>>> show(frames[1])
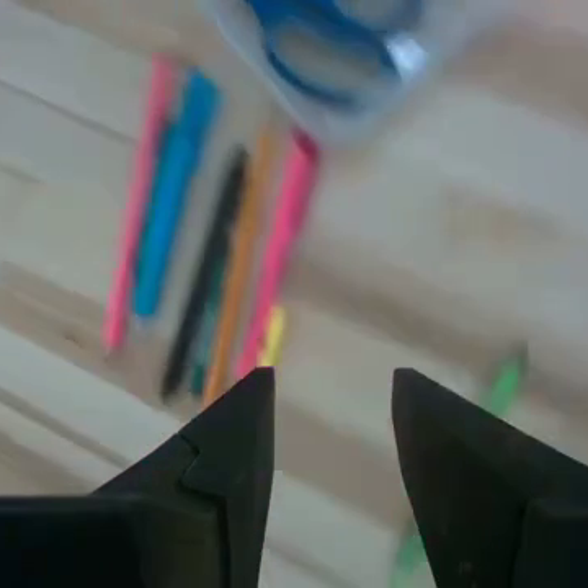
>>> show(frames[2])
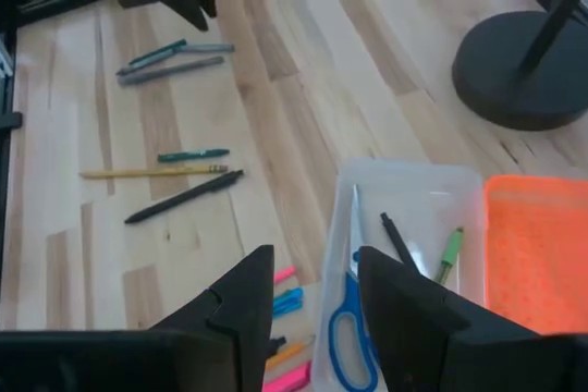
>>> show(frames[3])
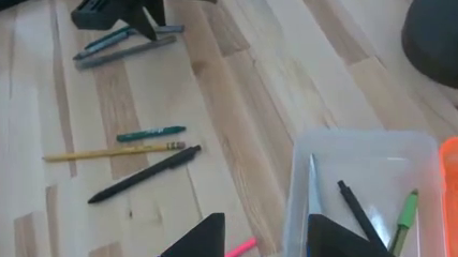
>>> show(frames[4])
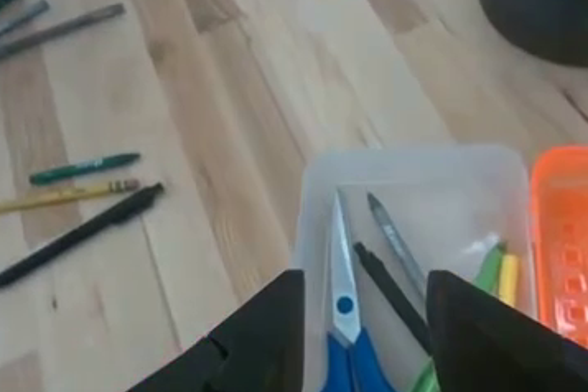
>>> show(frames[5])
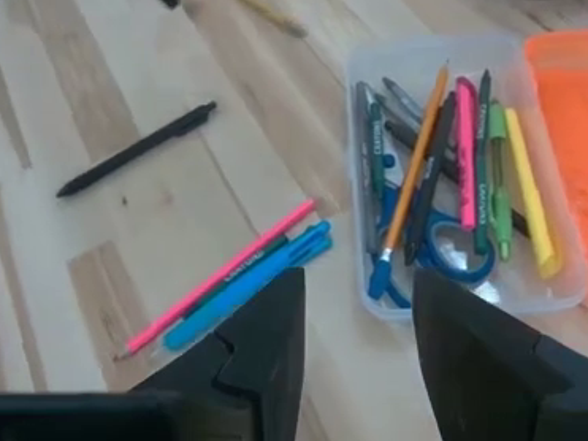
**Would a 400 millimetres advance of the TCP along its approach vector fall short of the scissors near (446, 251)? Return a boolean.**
false

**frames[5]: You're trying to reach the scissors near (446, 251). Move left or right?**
right

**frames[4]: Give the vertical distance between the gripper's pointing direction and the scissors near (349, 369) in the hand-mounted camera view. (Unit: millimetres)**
142 millimetres down

